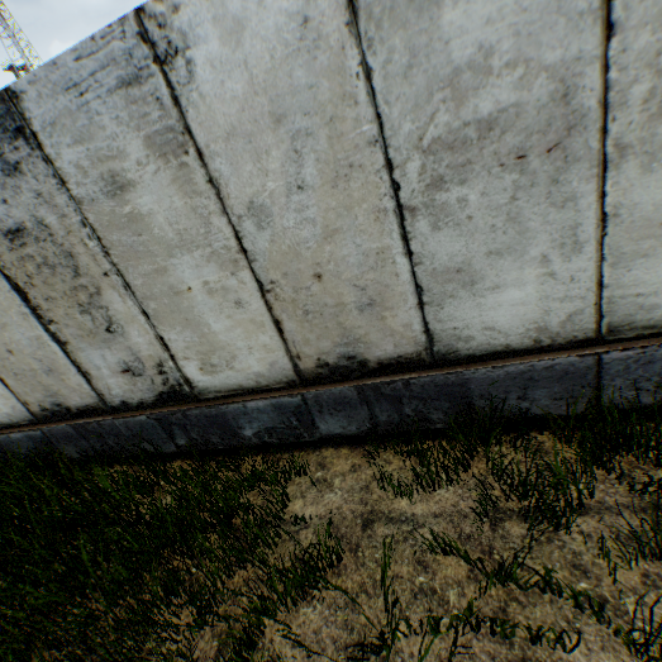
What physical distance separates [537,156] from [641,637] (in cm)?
282

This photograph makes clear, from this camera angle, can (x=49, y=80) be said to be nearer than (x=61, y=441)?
Yes

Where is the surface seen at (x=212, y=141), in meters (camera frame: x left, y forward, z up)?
(0.82, 2.83, 1.29)

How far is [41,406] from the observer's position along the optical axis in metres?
4.77

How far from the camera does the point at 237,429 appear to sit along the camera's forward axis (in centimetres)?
430

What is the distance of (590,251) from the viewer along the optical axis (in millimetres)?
2812

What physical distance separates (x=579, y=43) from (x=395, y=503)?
3279 mm

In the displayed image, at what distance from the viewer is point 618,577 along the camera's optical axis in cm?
253

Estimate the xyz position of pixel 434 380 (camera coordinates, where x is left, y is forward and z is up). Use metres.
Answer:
(-0.89, 3.52, -0.44)

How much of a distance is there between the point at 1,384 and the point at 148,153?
3.70 meters

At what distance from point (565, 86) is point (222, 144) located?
2.08 m

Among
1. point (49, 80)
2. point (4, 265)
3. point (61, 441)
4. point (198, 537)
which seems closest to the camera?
point (49, 80)

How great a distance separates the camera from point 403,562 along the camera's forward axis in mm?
2979

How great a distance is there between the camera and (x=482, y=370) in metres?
3.39

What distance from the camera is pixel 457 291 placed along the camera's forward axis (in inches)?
122

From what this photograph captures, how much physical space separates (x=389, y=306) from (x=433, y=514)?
172 cm

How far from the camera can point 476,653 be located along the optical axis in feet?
7.81

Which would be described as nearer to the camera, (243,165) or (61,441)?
(243,165)

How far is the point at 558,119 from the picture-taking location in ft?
8.11

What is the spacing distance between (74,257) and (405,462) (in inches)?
139

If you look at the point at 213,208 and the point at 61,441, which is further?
the point at 61,441

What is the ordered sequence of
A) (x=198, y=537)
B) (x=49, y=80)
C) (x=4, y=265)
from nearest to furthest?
(x=49, y=80)
(x=198, y=537)
(x=4, y=265)

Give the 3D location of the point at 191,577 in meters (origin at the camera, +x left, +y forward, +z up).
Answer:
(1.23, 3.37, -2.18)
